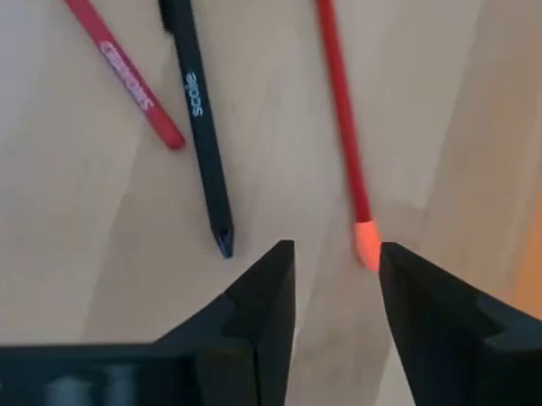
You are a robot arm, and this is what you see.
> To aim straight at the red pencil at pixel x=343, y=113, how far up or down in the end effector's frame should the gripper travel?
Up: 2.7 centimetres.
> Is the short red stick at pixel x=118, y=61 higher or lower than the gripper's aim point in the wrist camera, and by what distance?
Up: 5.1 centimetres.
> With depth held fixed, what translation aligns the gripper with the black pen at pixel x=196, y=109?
Left: 5.7 centimetres, up: 3.2 centimetres.
